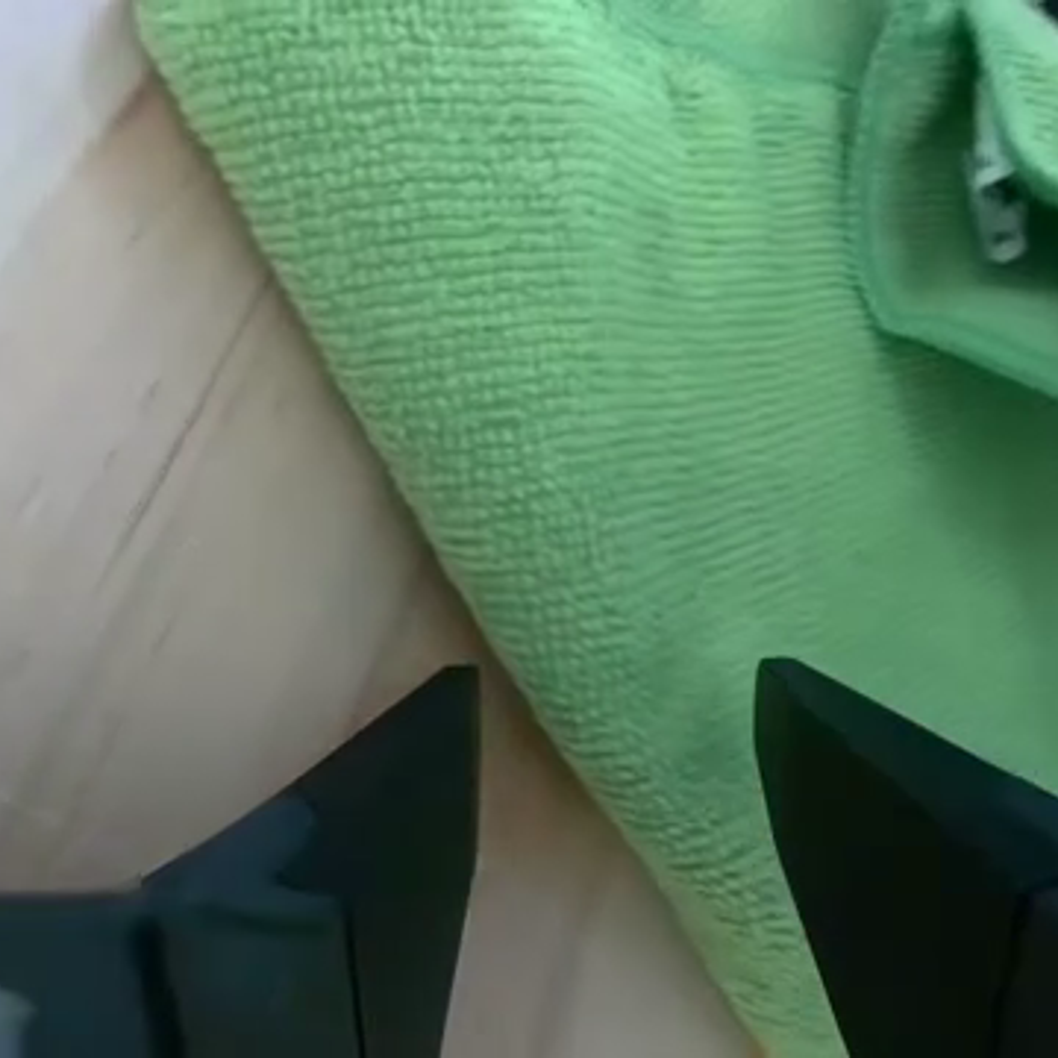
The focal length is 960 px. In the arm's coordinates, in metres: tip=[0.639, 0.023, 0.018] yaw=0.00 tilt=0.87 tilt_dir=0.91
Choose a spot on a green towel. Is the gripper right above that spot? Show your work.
Green towel: pixel (768, 430)
Where the gripper would land: (613, 706)
Offset right in the picture ≈ 0.030 m
Offset up in the picture ≈ 0.041 m
Picture right, in the arm's axes = (cos(yaw), sin(yaw)) = (cos(0.00), sin(0.00)) = (1.000, 0.000)
Picture up, in the arm's axes = (-sin(yaw), cos(yaw)) = (0.000, 1.000)
Move = offset right × picture right + offset up × picture up = 0.030 × (1.000, 0.000) + 0.041 × (0.000, 1.000) = (0.030, 0.041) m
Goal = tip + move = (0.639, 0.023) + (0.030, 0.041) = (0.669, 0.064) m
Length of the move = √(0.030² + 0.041²) = 0.051 m
Lined up (within 0.02 m)? 0.051 ≥ 0.02, so no
